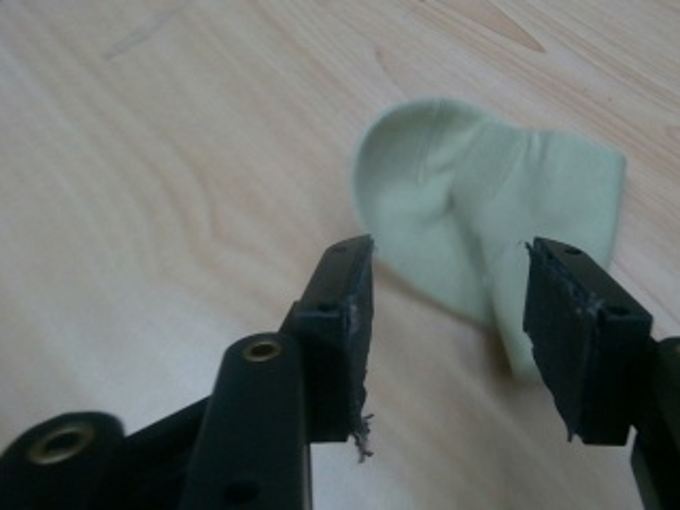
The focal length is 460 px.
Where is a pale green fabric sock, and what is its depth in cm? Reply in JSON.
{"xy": [472, 185], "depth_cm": 16.9}
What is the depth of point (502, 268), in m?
0.153
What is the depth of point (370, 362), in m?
0.165
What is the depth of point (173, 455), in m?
0.064
